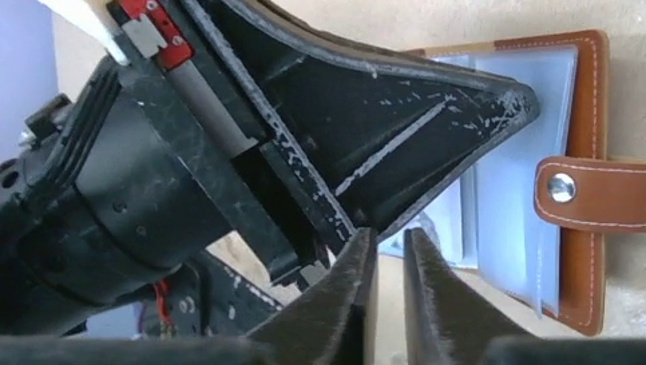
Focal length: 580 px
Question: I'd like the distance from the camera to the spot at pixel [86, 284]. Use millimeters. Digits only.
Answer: 183

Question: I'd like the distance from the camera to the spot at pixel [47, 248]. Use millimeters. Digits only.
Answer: 177

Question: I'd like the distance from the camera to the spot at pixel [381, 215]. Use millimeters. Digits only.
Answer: 189

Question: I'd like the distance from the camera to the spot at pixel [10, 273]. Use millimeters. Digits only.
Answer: 177

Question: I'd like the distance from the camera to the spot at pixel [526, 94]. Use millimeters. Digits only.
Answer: 187

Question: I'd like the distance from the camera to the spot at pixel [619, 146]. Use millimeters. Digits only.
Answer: 201

